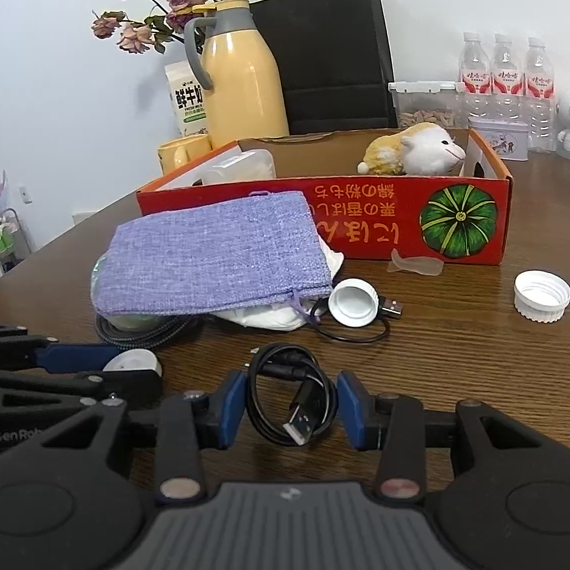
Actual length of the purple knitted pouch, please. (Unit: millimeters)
Somewhere around 141 millimeters.

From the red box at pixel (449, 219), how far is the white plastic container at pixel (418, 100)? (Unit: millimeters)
Straight line: 399 millimeters.

